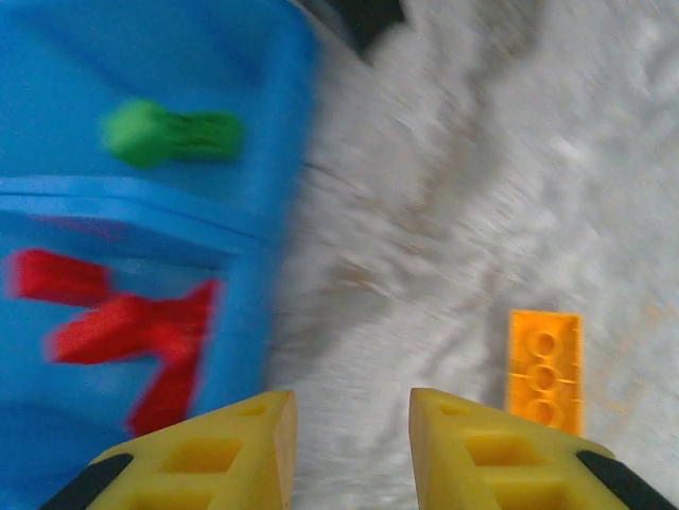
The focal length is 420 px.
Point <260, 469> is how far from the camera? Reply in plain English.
The distance between the lens and point <260, 469> is 6 cm.
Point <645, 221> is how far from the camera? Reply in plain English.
The distance between the lens and point <645, 221> is 22 cm.
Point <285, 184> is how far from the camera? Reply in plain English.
The distance between the lens and point <285, 184> is 27 cm.
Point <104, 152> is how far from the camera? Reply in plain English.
The distance between the lens and point <104, 152> is 38 cm.
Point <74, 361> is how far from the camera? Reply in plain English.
The distance between the lens and point <74, 361> is 27 cm.
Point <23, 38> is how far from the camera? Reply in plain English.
The distance between the lens and point <23, 38> is 31 cm.
